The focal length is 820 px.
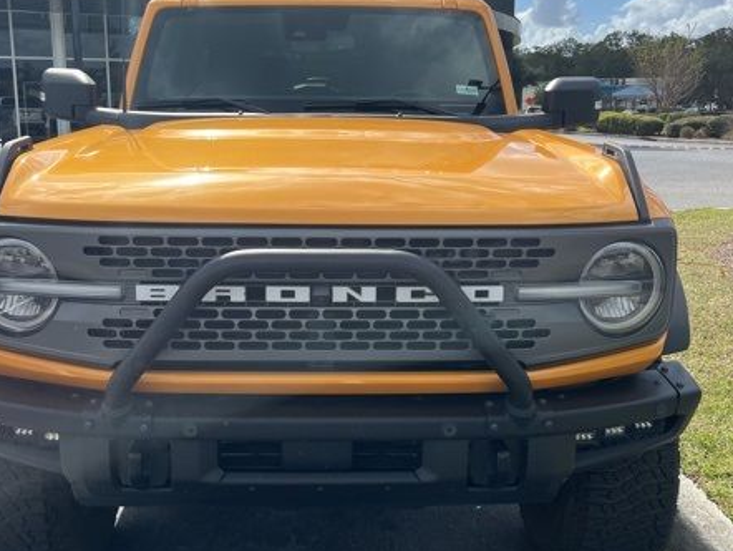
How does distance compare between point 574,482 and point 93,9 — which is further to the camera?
point 93,9

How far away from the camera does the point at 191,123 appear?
10.1 ft

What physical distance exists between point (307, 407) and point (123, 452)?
469 mm

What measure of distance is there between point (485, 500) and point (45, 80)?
2693 millimetres

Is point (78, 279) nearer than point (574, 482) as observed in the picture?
Yes

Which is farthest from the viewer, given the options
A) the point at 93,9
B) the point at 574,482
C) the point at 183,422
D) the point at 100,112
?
the point at 93,9

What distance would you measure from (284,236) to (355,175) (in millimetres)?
278

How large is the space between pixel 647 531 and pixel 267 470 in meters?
1.26

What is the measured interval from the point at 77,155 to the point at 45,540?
1.16 metres

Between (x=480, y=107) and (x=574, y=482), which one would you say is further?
(x=480, y=107)

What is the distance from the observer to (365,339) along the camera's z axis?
6.97 feet

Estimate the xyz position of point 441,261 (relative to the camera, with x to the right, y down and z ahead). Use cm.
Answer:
(19, -4, 212)

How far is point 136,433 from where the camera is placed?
2000 millimetres

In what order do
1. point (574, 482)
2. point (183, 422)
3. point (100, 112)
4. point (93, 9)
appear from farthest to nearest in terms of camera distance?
point (93, 9) → point (100, 112) → point (574, 482) → point (183, 422)

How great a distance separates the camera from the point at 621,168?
245 cm

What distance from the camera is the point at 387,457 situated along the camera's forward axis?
213cm

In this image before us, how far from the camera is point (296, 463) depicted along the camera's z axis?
208 centimetres

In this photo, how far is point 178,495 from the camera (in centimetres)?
210

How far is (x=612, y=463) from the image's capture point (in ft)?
7.68

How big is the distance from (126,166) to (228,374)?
675 mm

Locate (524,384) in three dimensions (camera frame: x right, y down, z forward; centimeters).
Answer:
(39, 27, 206)

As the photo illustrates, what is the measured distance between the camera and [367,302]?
6.90ft

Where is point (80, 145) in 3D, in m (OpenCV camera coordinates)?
(-0.96, -0.44, 2.73)
